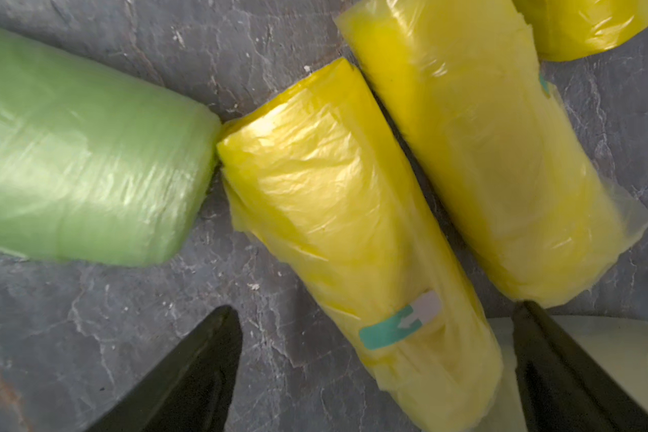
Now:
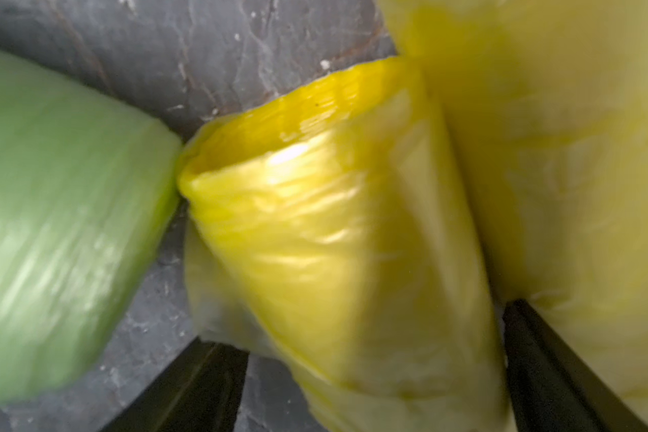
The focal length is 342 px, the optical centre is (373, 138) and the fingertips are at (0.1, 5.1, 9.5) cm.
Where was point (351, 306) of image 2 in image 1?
[329, 200]
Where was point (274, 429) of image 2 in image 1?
[293, 359]
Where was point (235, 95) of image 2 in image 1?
[248, 94]
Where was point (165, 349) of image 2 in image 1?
[208, 287]
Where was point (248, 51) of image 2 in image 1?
[255, 63]
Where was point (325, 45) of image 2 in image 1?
[305, 55]
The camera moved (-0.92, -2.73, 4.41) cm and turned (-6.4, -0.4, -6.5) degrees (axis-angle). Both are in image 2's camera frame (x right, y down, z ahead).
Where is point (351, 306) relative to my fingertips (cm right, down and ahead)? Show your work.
Same point in image 1: (329, 200)
Lens distortion: small
Without the rotation = (329, 200) rotated by (6.4, 0.4, 6.5) degrees = (327, 156)
Disparity in y = 156 − 306 = -150 px
Pixels from centre = 156 − 138 = 18 px
Depth = (focal length × move down − pixels from centre × move ahead) / disparity = (342 × (-2.73) − 18 × 4.41) / (-150) = (-933.66 − 79.38) / (-150) = -1013.04 / (-150) = 6.8 cm
Right of the camera ≈ -0.4 cm
Down from the camera ≈ 3.1 cm
Offset = (right, down, depth) − fingertips = (-0.4, 3.1, 6.8) − (0.1, 5.1, 9.5) = (-0.5, -2.0, -2.7) cm
Between the fingers? no
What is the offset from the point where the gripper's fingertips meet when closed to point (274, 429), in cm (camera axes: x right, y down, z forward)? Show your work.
Same point in image 1: (293, 359)
Lens distortion: small
Without the rotation = (293, 359) rotated by (6.4, 0.4, 6.5) degrees = (279, 299)
Disparity in y = 299 − 429 = -130 px
Pixels from centre = 299 − 138 = 161 px
Depth = (focal length × move down − pixels from centre × move ahead) / disparity = (342 × (-2.73) − 161 × 4.41) / (-130) = (-933.66 − 710.01) / (-130) = -1643.67 / (-130) = 12.6 cm
Right of the camera ≈ -3.6 cm
Down from the camera ≈ 10.0 cm
Offset = (right, down, depth) − fingertips = (-3.6, 10.0, 12.6) − (0.1, 5.1, 9.5) = (-3.7, 4.9, 3.1) cm
Between the fingers? no
